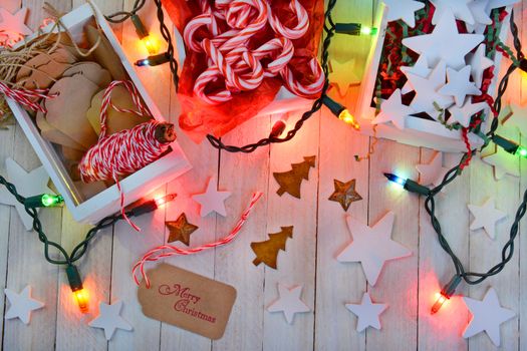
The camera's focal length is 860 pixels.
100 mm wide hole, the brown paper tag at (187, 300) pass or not Yes
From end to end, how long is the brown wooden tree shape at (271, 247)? 51 mm
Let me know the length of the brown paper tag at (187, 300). 87 mm
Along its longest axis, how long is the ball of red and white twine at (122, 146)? 112 mm
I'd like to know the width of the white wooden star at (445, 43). 68 mm
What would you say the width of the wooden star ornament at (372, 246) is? 64 mm
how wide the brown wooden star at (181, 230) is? 27 mm
